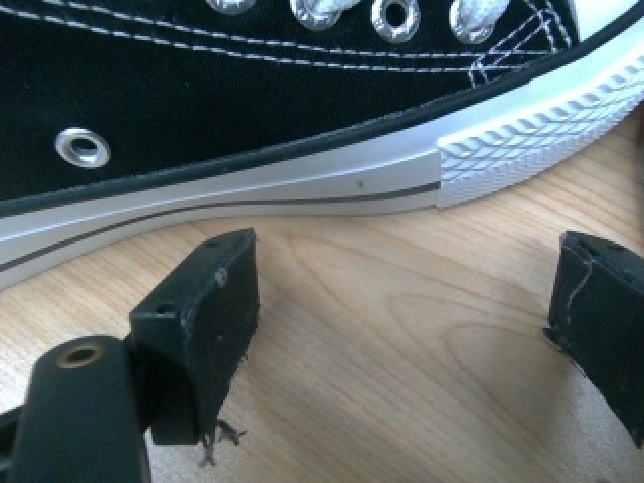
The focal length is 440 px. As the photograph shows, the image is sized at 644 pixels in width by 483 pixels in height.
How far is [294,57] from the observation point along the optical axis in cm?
8.1

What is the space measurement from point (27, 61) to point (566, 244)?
0.098 meters

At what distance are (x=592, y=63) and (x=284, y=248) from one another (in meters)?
0.082

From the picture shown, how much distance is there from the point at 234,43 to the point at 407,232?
0.062 meters

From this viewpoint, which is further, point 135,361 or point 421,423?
point 421,423

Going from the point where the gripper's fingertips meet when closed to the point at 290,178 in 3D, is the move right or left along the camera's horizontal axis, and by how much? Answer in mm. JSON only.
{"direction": "left", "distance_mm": 26}

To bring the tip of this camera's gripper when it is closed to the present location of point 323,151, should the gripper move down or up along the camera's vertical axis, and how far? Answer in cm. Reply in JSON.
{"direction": "up", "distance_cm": 2.5}

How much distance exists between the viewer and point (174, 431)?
2.70 inches

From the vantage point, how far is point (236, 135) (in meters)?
0.087

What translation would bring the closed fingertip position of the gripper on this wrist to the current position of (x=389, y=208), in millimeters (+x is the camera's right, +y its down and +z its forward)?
(-2, -15, 0)

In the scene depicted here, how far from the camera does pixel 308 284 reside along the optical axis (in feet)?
0.360

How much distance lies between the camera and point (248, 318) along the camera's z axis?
95mm

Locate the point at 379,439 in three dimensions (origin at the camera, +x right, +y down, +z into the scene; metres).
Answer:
(0.012, 0.042, 0.091)

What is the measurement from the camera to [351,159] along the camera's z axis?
0.303 feet

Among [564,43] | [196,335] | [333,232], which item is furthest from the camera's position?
[333,232]

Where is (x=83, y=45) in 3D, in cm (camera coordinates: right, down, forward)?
(-3.7, -3.1, 7.2)

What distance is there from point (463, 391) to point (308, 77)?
0.073 metres

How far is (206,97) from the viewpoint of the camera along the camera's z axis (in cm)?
8.2

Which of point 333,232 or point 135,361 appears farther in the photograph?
point 333,232

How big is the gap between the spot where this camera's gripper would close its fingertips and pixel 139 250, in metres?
0.067

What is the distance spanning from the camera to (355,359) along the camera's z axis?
0.100 m

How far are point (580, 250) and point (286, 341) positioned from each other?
6.6cm

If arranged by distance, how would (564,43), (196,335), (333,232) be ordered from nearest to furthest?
1. (196,335)
2. (564,43)
3. (333,232)

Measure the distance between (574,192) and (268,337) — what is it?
9.1 centimetres

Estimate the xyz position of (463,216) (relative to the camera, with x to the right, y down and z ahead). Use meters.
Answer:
(0.038, -0.007, 0.115)

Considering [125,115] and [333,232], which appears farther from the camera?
[333,232]

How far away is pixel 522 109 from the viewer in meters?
0.089
